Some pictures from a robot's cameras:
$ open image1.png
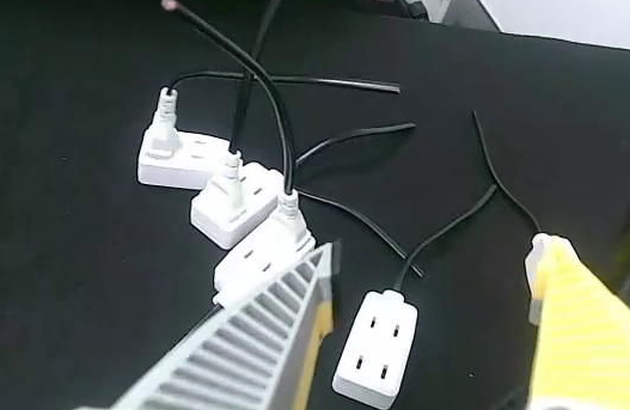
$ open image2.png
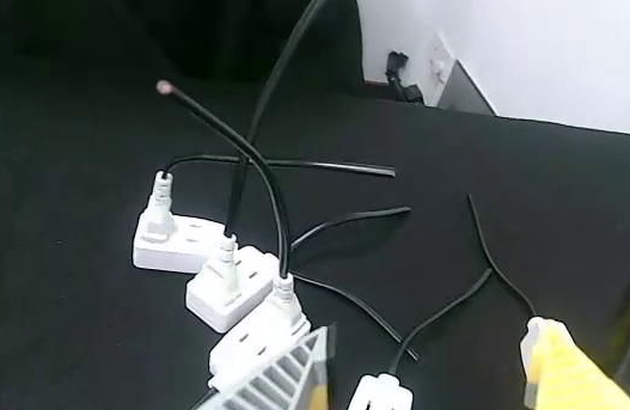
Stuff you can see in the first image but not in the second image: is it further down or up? down
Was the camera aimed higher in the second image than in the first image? yes
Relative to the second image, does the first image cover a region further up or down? down
